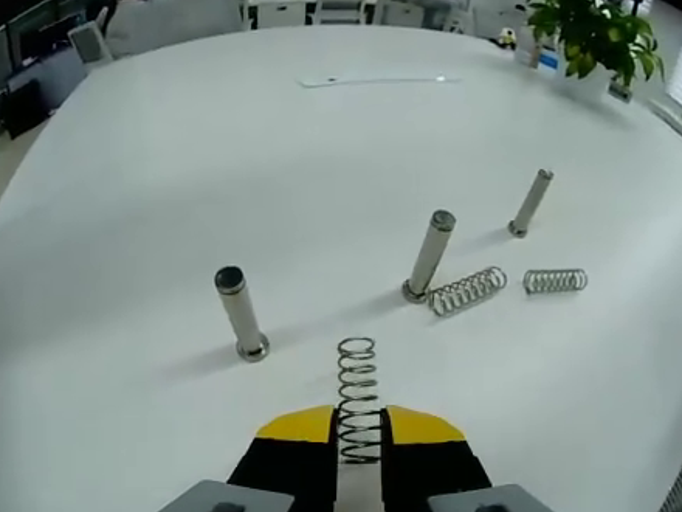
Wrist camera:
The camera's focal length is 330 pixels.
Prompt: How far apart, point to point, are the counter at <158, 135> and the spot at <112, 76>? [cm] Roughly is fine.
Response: 50 centimetres

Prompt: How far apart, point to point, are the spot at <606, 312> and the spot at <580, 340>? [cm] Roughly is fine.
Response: 5 centimetres

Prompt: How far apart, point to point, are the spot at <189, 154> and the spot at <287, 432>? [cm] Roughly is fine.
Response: 28 centimetres

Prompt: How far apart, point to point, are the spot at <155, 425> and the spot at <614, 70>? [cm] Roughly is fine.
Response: 100 centimetres

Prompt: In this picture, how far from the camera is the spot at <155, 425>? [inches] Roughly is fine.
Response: 5 inches

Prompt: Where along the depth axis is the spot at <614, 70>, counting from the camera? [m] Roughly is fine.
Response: 0.49 metres

